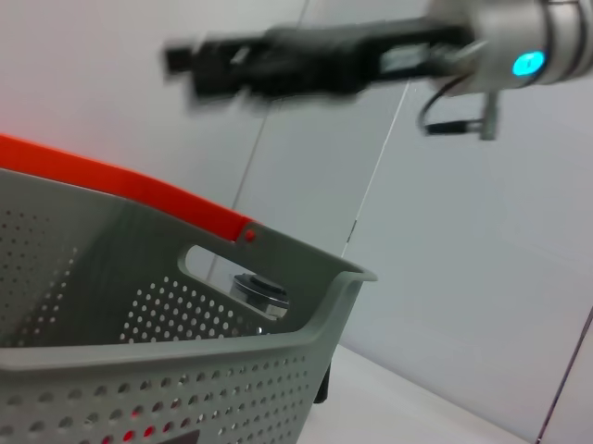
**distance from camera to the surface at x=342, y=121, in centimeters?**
About 82 cm.

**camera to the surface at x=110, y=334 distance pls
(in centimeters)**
Estimated at 48 cm.

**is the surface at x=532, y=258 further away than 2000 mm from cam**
Nope

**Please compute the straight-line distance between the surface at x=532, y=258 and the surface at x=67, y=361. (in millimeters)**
Looks like 825 mm.

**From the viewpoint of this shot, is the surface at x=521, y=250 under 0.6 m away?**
Nope

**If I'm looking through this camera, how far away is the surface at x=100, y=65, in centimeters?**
It's 46 cm away.

